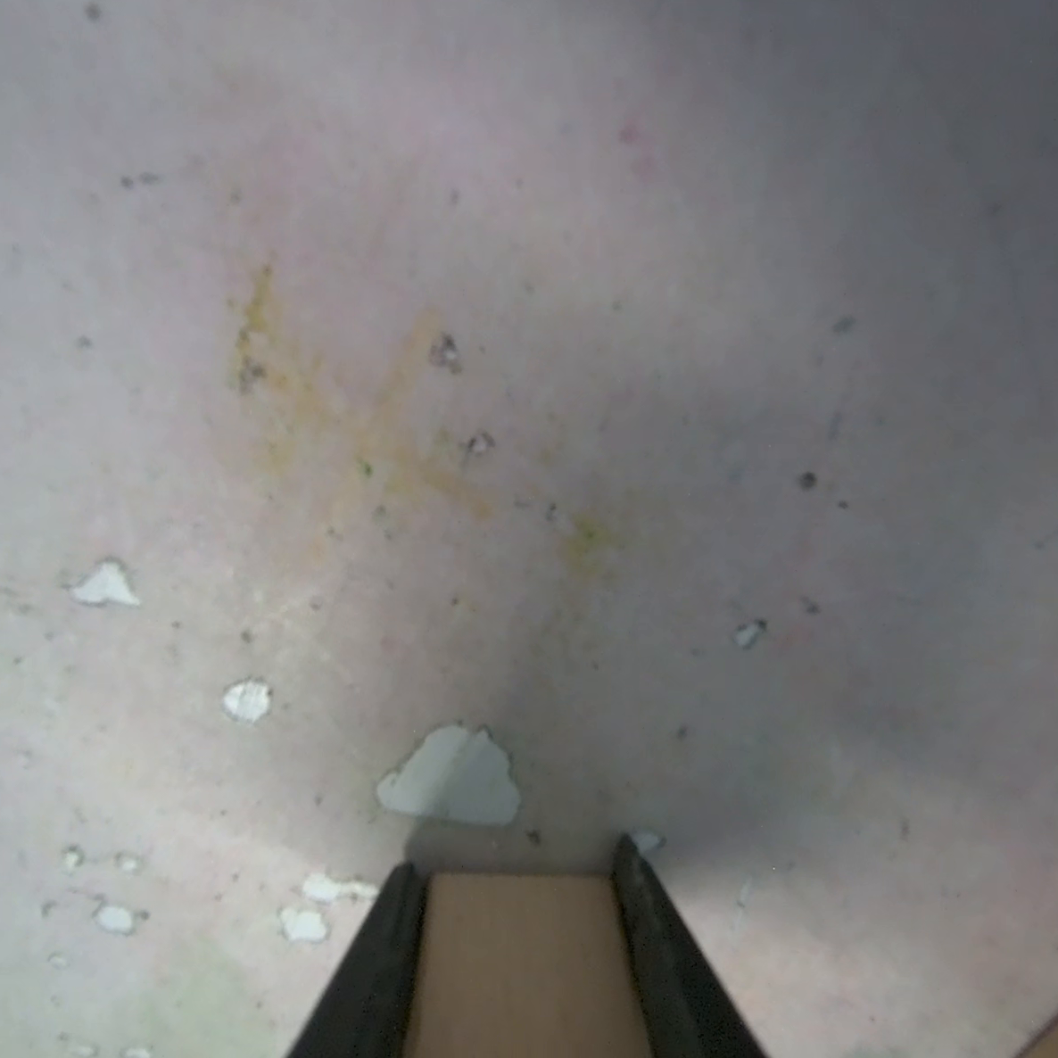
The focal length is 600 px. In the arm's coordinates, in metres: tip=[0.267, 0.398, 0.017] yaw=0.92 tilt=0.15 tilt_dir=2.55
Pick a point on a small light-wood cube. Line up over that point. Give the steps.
Small light-wood cube: pixel (522, 970)
Spot straight below the gripper: (506, 881)
Gap right in the picture ≈ 0.002 m
Gap up in the picture ≈ 0.005 m, ignoring height (the point only appears below the landing spot because of the viewpoint)
Picture right, in the arm's axes = (cos(yaw), sin(yaw)) = (cos(0.92), sin(0.92)) = (0.606, 0.796)
Picture up, in the arm's axes = (-sin(yaw), cos(yaw)) = (-0.796, 0.606)
Move = gap right × picture right + gap up × picture up = 0.002 × (0.606, 0.796) + 0.005 × (-0.796, 0.606) = (-0.003, 0.005) m
Target = tip + move = (0.267, 0.398) + (-0.003, 0.005) = (0.264, 0.403) m
Distance to move = √((-0.003)² + 0.005²) = 0.006 m
Lined up before moving (within 0.02 m)? 0.006 < 0.02, so yes
